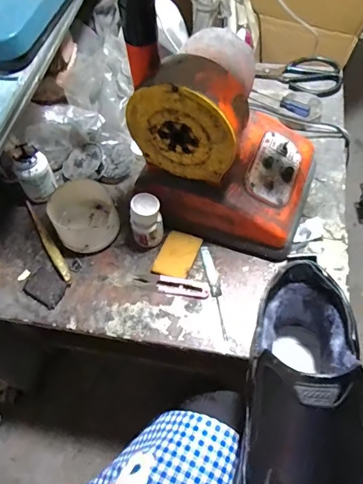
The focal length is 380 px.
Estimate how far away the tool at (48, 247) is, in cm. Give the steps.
Edges: (25, 203), (71, 283)
Actual size across the line of sight ≈ 13.2 cm
Size in pixels = √((71 − 25)² + (283 − 203)²) = 92 px
Distance from the camera = focal length × actual size / size in pixels = 380 × 13.2 / 92 = 54.5 cm
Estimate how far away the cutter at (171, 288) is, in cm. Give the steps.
Edges: (133, 279), (210, 292)
Actual size across the line of sight ≈ 10.6 cm
Size in pixels = √((210 − 133)² + (292 − 279)²) = 78 px
Distance from the camera = focal length × actual size / size in pixels = 380 × 10.6 / 78 = 51.6 cm
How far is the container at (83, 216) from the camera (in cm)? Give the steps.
Edges: (67, 182), (101, 250)
Actual size across the line of sight ≈ 11.0 cm
Size in pixels = √((101 − 67)² + (250 − 182)²) = 76 px
Distance from the camera = focal length × actual size / size in pixels = 380 × 11.0 / 76 = 55.0 cm
